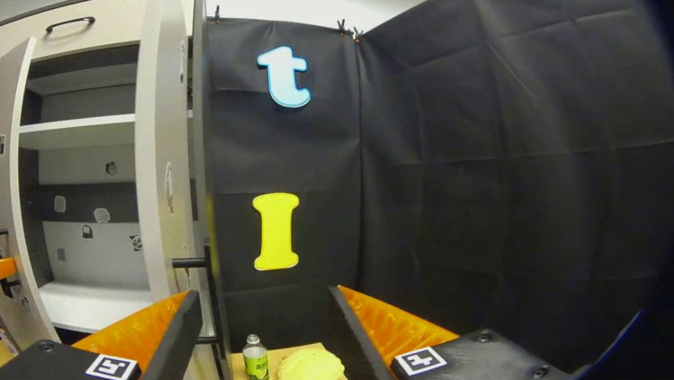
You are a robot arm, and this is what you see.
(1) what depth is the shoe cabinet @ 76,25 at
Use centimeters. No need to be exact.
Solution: 29 cm.
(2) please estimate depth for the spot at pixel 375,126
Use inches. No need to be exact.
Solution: 44 in.
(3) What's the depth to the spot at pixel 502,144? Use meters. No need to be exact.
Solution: 0.73 m.
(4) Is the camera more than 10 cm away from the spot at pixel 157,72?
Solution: Yep.
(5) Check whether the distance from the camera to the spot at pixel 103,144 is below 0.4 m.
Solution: Nope.
